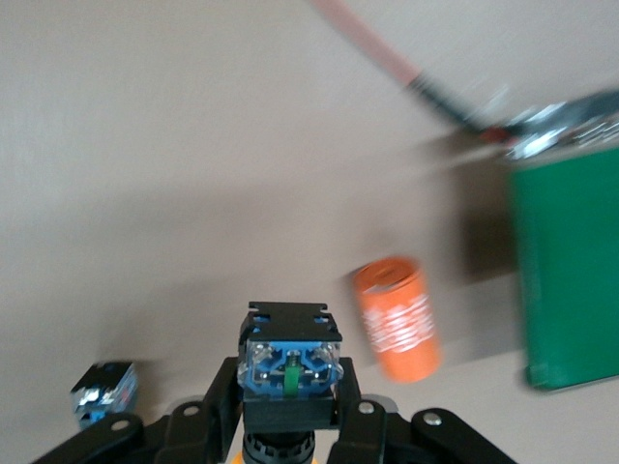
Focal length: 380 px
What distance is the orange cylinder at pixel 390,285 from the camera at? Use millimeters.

244 mm.

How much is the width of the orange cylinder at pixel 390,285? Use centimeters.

Just about 4.6 cm.

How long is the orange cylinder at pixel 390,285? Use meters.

Approximately 0.088 m.

